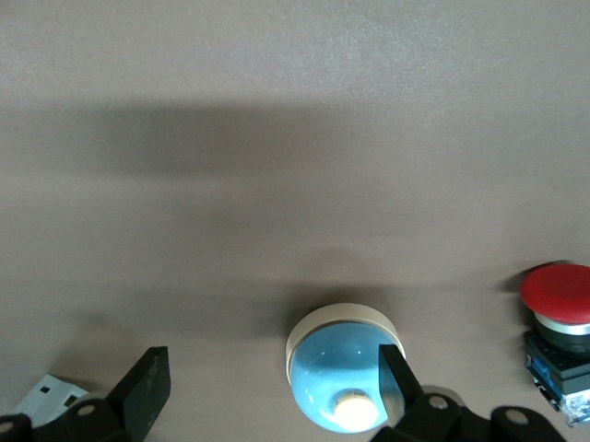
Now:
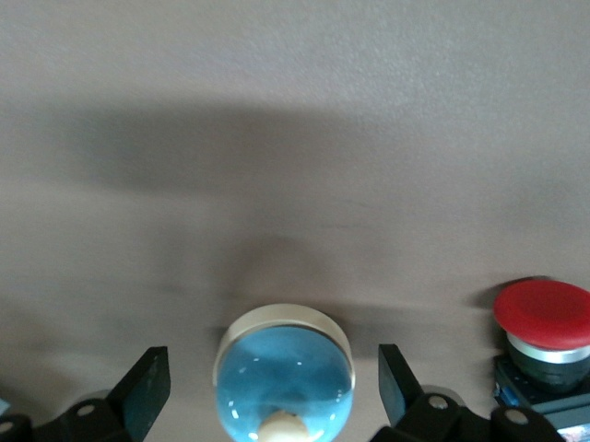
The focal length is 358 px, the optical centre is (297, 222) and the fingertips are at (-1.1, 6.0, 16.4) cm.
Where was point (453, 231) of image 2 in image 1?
[479, 228]
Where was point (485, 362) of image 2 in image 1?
[516, 338]
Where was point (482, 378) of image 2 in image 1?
[515, 351]
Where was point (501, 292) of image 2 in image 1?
[527, 277]
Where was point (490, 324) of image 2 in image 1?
[519, 305]
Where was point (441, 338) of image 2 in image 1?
[475, 320]
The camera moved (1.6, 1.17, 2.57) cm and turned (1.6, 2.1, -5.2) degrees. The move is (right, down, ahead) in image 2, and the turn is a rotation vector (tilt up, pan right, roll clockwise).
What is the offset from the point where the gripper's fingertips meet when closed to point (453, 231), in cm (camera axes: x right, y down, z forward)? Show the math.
Same point in image 1: (479, 228)
Lens distortion: small
Without the rotation = (479, 228) rotated by (-1.6, -2.1, 5.2) degrees = (461, 253)
Parallax in y = 253 - 231 = 22 px
Pixels from centre = 253 - 222 = 31 px
Depth = (focal length * move down - pixels from centre * move ahead) / parallax = (358 * 1.17 - 31 * 2.57) / 22 = (418.86 - 79.67) / 22 = 339.19 / 22 = 15.4 cm
Right of the camera = (x - centre x) * depth / focal length = (453 - 297) * 15.4 / 358 = 6.7 cm
Down from the camera = (y - centre y) * depth / focal length = (231 - 222) * 15.4 / 358 = 0.4 cm
From the fingertips = (right, down, depth) - fingertips = (6.7, 0.4, 15.4) - (-1.1, 6.0, 16.4) = (7.8, -5.6, -1.0) cm
Would closing now pinch that exact spot? no
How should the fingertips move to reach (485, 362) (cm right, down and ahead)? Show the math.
Same point in image 1: (516, 338)
Lens distortion: small
Without the rotation = (516, 338) rotated by (-1.6, -2.1, 5.2) degrees = (489, 365)
Parallax in x = 489 - 485 = 4 px, too small to triangulate
Depth: about 16.4 cm
Right of the camera = (x - centre x) * depth / focal length = (485 - 297) * 16.4 / 358 = 8.6 cm
Down from the camera = (y - centre y) * depth / focal length = (362 - 222) * 16.4 / 358 = 6.4 cm
From the fingertips = (right, down, depth) - fingertips = (8.6, 6.4, 16.4) - (-1.1, 6.0, 16.4) = (9.7, 0.4, 0.0) cm
Would closing now pinch that exact spot? no
